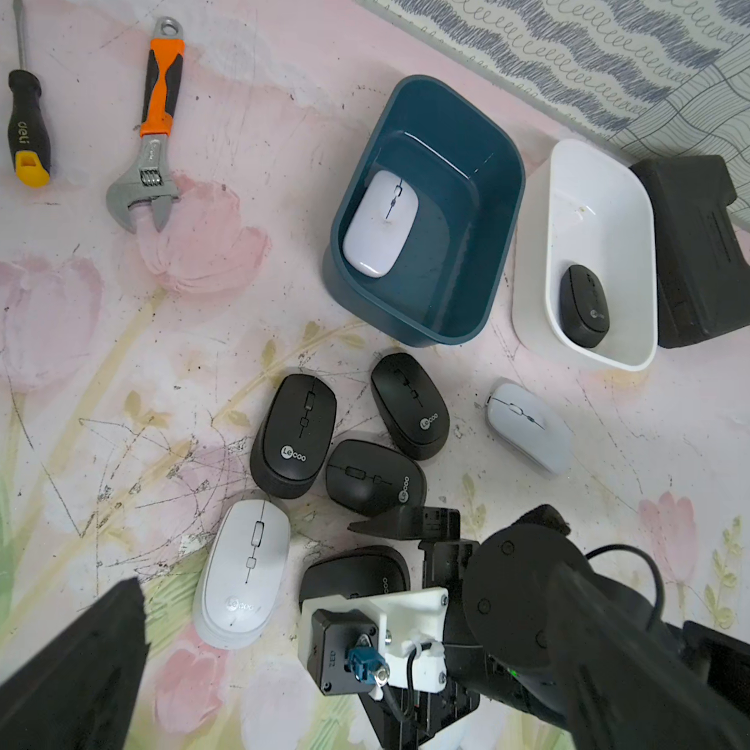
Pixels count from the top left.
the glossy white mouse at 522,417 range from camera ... 43.5 cm
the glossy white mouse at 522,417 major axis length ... 10.9 cm
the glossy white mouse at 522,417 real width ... 5.7 cm
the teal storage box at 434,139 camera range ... 46.9 cm
